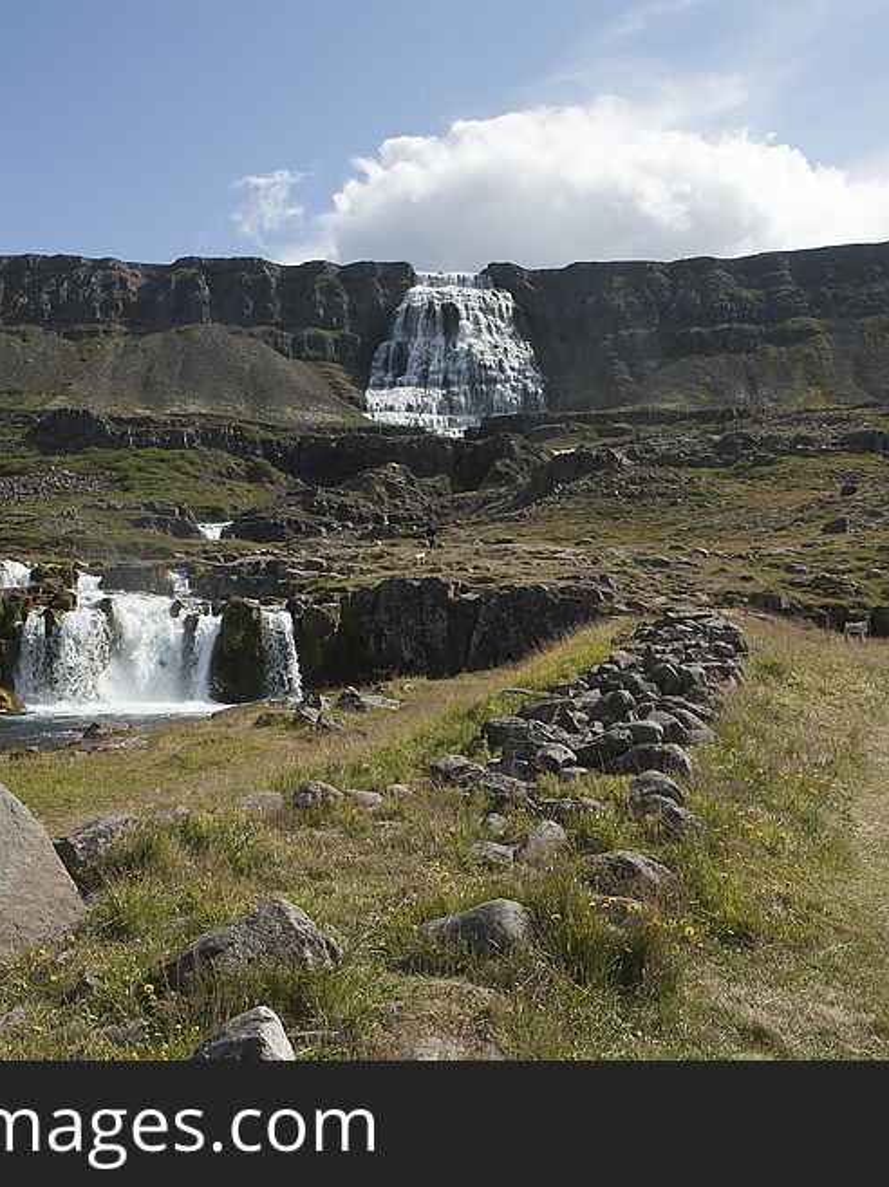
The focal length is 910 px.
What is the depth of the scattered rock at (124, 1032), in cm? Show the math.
Opposite edges: (100, 1035), (149, 1032)
Physical size ≈ 33.1 cm
Size in the image = √((149 − 100)² + (1035 − 1032)²) = 49 px
Distance from the camera = focal length × physical size / size in the image = 910 × 33.1 / 49 = 614.7 cm
